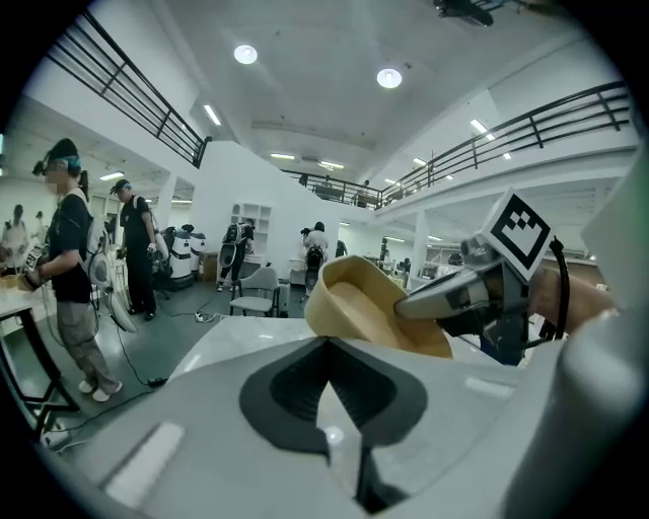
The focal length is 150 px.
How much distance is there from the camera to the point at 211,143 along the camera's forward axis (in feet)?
9.46

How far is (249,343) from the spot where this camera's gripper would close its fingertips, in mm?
502

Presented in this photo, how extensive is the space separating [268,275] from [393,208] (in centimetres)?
396.4

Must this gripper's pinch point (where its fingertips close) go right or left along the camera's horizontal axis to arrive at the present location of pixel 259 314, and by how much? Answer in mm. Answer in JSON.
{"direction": "left", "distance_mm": 949}

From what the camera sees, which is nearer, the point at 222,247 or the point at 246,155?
the point at 222,247

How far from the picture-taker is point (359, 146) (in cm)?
542.1

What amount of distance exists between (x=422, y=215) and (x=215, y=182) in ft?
16.12

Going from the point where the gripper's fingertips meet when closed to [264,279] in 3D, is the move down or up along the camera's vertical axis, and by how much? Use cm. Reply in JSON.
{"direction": "down", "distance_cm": 14.8}

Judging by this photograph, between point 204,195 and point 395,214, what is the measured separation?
5122 mm

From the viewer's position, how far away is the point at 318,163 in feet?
22.19

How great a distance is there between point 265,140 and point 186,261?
6.30 m

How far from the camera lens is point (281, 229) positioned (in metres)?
3.33

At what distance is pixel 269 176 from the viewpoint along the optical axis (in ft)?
10.44

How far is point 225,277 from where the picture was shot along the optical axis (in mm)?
2582

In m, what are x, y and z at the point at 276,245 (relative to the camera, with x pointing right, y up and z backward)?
(-1.099, 0.351, -3.309)

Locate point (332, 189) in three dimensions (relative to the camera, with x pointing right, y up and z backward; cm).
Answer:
(22.0, 256.1, -510.1)

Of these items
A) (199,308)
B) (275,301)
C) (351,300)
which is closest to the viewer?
(351,300)

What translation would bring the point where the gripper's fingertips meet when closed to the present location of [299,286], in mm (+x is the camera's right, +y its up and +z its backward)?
(-664, -570, -3677)

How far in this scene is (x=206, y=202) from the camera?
118.34 inches

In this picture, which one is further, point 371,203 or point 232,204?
point 371,203

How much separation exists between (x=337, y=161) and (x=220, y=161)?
5.48m

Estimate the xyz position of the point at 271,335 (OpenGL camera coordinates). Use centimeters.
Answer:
(-21.0, -28.3, -54.0)

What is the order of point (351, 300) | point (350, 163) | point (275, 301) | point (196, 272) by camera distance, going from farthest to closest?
point (350, 163), point (196, 272), point (275, 301), point (351, 300)

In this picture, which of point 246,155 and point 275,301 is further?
point 246,155

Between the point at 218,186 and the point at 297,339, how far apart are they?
13.308 feet

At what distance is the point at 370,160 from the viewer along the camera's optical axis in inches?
234.99

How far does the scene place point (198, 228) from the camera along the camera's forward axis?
3.03 m
